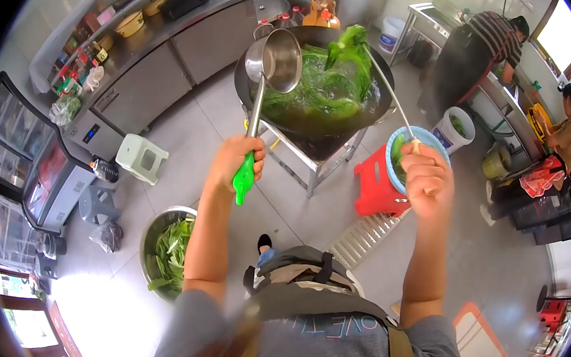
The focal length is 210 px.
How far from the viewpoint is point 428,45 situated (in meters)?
1.628

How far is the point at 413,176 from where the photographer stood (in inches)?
9.55

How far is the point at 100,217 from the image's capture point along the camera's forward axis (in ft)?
4.235

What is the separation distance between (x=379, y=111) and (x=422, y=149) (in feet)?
1.710

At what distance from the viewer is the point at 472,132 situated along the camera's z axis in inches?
47.48

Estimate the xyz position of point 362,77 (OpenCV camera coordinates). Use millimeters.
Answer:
(246, -324, 589)

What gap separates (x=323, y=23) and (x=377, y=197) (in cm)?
132.5

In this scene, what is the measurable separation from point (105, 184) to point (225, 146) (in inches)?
70.16

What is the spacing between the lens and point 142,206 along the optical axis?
4.515ft

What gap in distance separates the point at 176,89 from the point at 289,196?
1211mm

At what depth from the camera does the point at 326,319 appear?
24.4cm

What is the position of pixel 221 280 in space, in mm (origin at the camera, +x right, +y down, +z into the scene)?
(-118, 183, 336)

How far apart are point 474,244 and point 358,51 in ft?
5.542

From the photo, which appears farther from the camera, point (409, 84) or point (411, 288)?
point (409, 84)

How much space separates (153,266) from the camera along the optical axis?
1254mm

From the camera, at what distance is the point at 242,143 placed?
0.310m

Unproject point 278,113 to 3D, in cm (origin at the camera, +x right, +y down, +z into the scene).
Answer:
(-2.4, -22.4, 70.8)

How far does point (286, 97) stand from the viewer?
725 mm

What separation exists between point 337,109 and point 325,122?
7.6 cm
